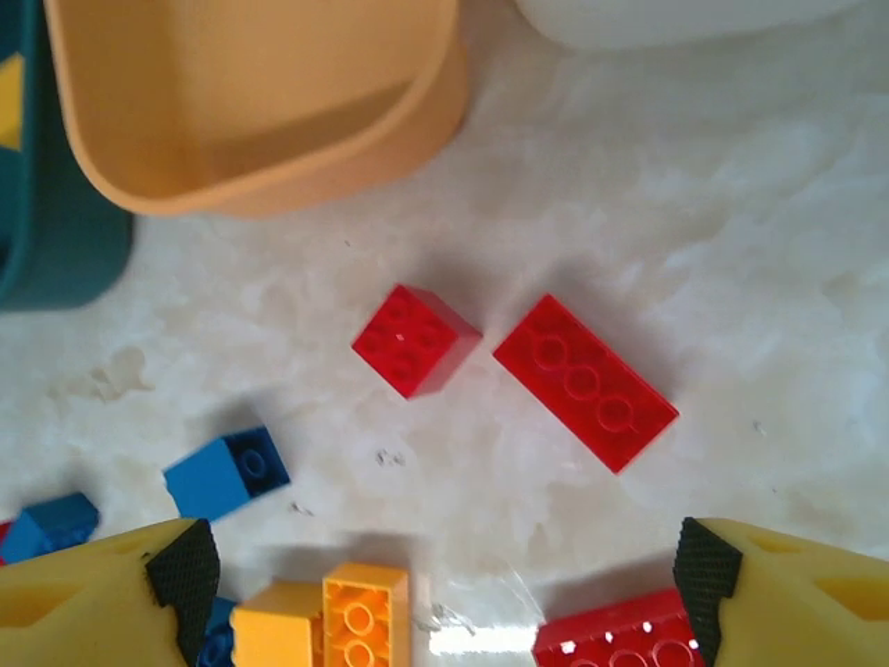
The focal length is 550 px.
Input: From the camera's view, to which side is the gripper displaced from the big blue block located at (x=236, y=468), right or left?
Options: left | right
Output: right
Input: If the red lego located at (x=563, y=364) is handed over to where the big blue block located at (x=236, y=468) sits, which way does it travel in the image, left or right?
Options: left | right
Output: left
